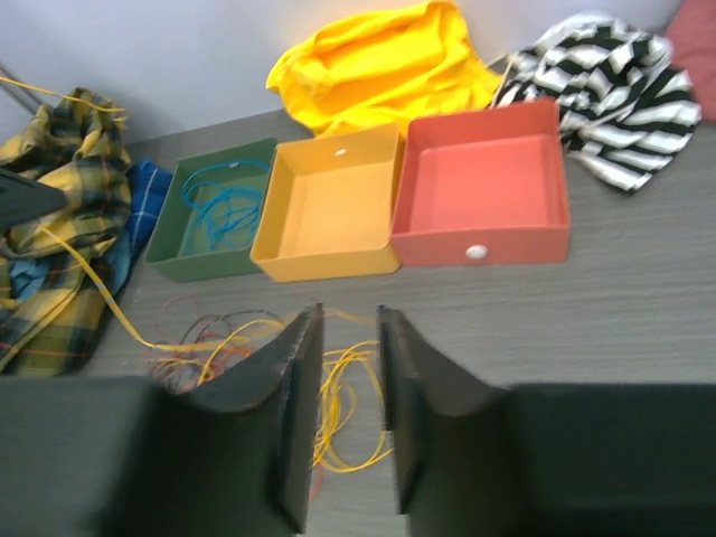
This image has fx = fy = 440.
> In three-dimensional space, how far apart are point (371, 171) and point (352, 294)? In cm, please. Reply in plain English.
approx 20.1 cm
> How much is the distance from point (525, 148) to point (79, 271)? In cm, please. Reply in plain English.
Around 63.8 cm, point to point.
> distance from camera to point (79, 271)? In cm, please. Reply in plain English.
Depth: 62.1 cm.
> At what distance from the camera does point (422, 445) appear? In cm, please. Reply in plain English.
Depth: 6.3 cm.
> what's the real distance point (270, 158) to point (422, 445)
In cm, please. Reply in plain English.
My estimate is 66.9 cm.
> As seen in the photo, which lies farther from the camera: point (371, 171) or point (352, 294)? Reply in plain English.
Point (371, 171).
